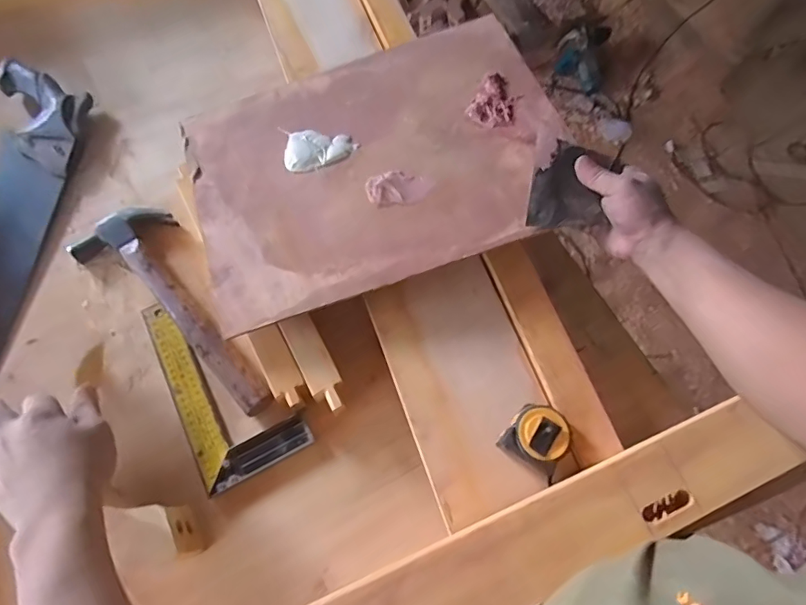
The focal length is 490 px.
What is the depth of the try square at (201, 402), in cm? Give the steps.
Endpoints: (154, 304), (228, 489)
Physical size ≈ 24.1 cm
Apparent size = sqrt((228 - 154)^2 + (489 - 304)^2) = 199 px
Distance = focal length * physical size / apparent size = 490 * 24.1 / 199 = 59.3 cm
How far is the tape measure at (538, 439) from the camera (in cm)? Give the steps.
Endpoints: (513, 416), (566, 455)
Physical size ≈ 6.7 cm
Apparent size = sqrt((566 - 513)^2 + (455 - 416)^2) = 66 px
Distance = focal length * physical size / apparent size = 490 * 6.7 / 66 = 49.7 cm
